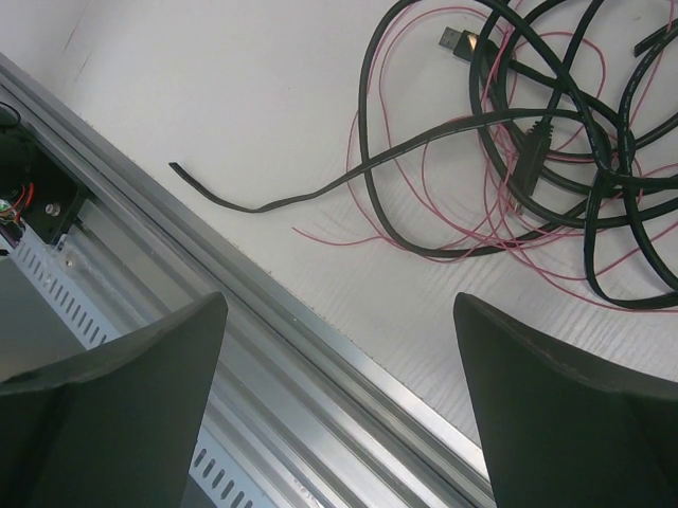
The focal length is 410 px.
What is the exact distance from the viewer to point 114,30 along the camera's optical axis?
0.413 meters

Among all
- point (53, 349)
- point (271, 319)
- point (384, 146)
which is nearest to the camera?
point (384, 146)

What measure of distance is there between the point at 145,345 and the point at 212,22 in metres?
0.359

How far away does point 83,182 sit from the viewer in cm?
40.3

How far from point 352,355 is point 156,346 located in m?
0.203

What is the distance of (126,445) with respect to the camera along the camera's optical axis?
0.083 metres

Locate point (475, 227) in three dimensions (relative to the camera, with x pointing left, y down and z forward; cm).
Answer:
(-8.5, -2.1, 26.2)

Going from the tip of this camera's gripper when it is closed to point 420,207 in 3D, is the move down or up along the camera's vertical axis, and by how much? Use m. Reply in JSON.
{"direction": "up", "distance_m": 0.052}

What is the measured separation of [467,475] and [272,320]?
168mm

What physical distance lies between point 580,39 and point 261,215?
0.774ft

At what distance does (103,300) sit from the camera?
1.253 feet

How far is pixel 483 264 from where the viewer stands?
0.258 meters

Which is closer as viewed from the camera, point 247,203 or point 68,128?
point 247,203

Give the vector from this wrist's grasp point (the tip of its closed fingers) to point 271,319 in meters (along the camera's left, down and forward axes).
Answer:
(0.051, 0.028, 0.165)

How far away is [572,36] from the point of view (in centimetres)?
24.9

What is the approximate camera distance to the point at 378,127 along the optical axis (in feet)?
0.961

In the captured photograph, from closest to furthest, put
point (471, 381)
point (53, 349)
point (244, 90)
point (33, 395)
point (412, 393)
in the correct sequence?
point (33, 395), point (471, 381), point (412, 393), point (244, 90), point (53, 349)

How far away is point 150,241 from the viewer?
36.8cm

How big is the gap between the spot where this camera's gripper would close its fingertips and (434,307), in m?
0.134

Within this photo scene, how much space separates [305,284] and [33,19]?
469 millimetres

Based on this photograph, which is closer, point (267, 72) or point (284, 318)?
point (284, 318)

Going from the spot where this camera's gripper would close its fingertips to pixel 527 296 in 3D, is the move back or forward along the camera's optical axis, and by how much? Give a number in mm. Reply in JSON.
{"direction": "forward", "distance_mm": 97}

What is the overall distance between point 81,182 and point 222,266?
0.620 feet

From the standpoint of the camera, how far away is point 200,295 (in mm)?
341

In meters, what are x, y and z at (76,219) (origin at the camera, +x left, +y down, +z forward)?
(0.262, -0.040, 0.408)

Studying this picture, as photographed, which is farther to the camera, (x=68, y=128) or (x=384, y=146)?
(x=68, y=128)

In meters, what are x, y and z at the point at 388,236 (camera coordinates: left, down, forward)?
(-0.033, -0.016, 0.284)
